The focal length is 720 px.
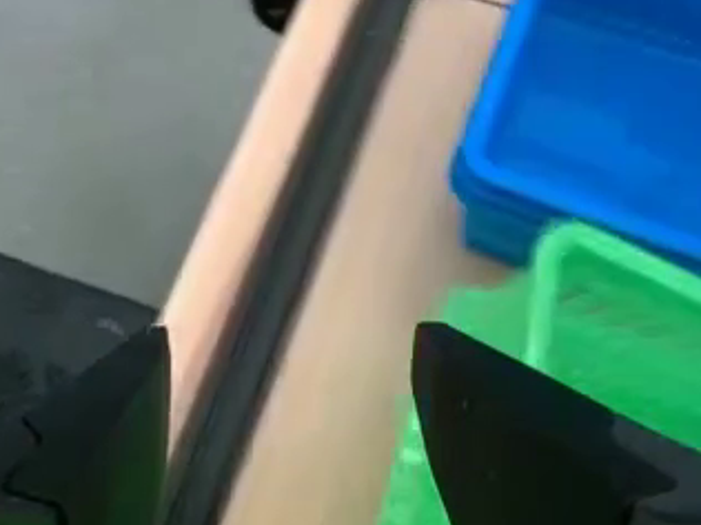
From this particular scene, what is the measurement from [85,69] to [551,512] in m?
1.27

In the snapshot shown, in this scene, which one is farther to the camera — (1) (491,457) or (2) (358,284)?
(2) (358,284)

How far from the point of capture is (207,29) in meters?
1.25

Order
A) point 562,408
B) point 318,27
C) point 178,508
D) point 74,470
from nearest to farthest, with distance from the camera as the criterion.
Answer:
point 74,470, point 562,408, point 178,508, point 318,27

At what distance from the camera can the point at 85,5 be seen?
48.60 inches

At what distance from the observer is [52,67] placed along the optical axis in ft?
3.89

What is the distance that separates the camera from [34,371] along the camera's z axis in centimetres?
51.2

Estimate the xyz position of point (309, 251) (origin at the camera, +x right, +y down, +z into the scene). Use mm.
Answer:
(-15, -4, 260)

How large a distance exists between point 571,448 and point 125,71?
4.108 feet

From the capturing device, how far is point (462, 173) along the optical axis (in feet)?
0.62

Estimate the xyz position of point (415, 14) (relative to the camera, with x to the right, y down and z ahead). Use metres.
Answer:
(0.025, -0.099, 0.290)

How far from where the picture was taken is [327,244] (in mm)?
257

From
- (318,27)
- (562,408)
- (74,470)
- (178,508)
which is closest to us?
(74,470)

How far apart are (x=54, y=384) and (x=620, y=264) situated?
0.45m

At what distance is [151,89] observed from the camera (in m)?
1.20

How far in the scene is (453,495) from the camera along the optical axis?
96 mm

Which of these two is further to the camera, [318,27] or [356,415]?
[318,27]

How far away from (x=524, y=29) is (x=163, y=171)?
1017 millimetres

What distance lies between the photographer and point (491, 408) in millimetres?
85

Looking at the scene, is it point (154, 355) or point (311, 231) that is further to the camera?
point (311, 231)

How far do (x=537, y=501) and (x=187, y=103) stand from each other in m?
1.20

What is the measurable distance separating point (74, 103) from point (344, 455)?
1.10 metres

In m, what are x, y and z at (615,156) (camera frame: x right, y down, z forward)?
(0.085, -0.035, 0.251)
